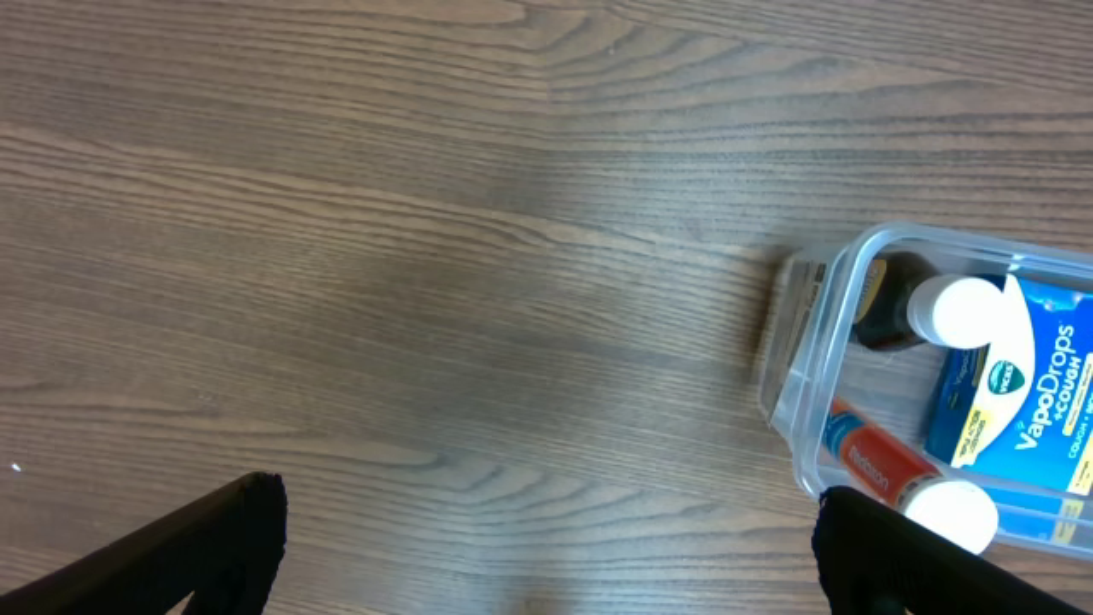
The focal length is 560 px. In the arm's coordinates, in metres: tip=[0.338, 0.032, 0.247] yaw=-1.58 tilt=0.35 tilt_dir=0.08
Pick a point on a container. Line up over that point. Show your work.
Container: pixel (817, 368)
Spot straight below the gripper: (559, 320)
Error right in the picture ≈ 0.116 m
Error up in the picture ≈ -0.007 m
Picture right, in the arm's axes = (cos(yaw), sin(yaw)) = (cos(-1.58), sin(-1.58)) = (-0.009, -1.000)
Picture up, in the arm's axes = (-sin(yaw), cos(yaw)) = (1.000, -0.009)
Move = error right × picture right + error up × picture up = 0.116 × (-0.009, -1.000) + (-0.007) × (1.000, -0.009) = (-0.008, -0.116) m
Target = tip + move = (0.338, 0.032) + (-0.008, -0.116) = (0.330, -0.084) m
Distance to move = √((-0.008)² + (-0.116)²) = 0.116 m
Lined up already (within 0.02 m)? 0.116 ≥ 0.02, so no
